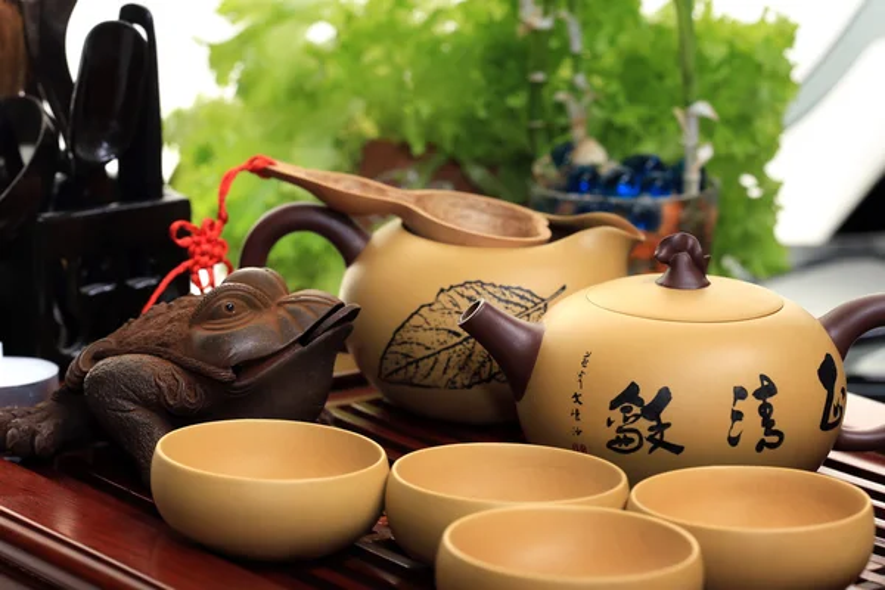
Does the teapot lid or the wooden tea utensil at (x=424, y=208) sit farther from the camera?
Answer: the wooden tea utensil
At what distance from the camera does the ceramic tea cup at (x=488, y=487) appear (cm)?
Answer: 57.4 centimetres
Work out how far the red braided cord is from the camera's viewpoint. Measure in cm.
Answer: 69.8 centimetres
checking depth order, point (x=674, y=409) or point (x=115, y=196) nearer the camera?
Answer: point (x=674, y=409)
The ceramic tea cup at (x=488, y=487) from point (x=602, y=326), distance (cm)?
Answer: 6.5 centimetres
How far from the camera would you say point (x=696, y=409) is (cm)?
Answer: 58.7 centimetres
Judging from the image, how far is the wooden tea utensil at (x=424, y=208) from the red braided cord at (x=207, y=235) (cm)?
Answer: 7.7 centimetres
